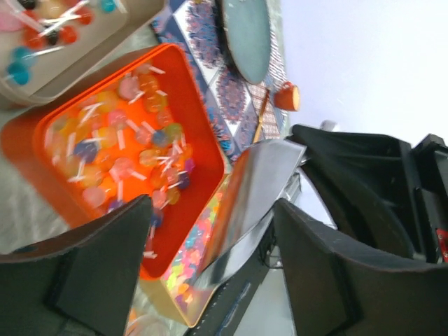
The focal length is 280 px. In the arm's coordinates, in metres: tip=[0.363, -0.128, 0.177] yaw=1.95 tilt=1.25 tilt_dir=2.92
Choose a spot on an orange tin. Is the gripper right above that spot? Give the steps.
Orange tin: pixel (120, 150)
Spot straight below the gripper: (56, 191)
Error right in the image: about 0.067 m
Error up in the image: about 0.041 m
Image right, in the arm's axes = (cos(yaw), sin(yaw)) = (cos(1.95), sin(1.95)) = (-0.370, 0.929)
Image up, in the arm's axes = (-sin(yaw), cos(yaw)) = (-0.929, -0.370)
Move = error right * image right + error up * image up = 0.067 * (-0.370, 0.929) + 0.041 * (-0.929, -0.370) = (-0.063, 0.047) m
New position = tip + move = (0.363, -0.128) + (-0.063, 0.047) = (0.300, -0.081) m
Distance to move = sqrt((-0.063)^2 + 0.047^2) = 0.079 m
Lined up (within 0.02 m)? 0.079 >= 0.02, so no
